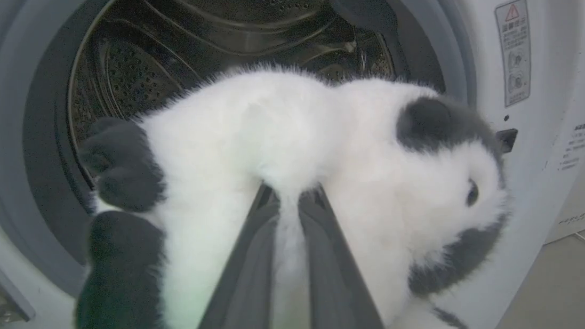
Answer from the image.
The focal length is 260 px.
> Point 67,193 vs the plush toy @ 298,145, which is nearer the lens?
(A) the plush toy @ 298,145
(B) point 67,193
A
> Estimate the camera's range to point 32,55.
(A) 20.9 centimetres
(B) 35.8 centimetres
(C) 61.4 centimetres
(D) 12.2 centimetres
D
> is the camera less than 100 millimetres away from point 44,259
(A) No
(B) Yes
A
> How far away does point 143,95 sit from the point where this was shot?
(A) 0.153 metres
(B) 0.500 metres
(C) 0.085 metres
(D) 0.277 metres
B
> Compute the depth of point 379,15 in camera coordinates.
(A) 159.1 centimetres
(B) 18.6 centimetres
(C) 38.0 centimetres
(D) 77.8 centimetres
B
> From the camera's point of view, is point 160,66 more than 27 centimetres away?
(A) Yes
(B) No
A
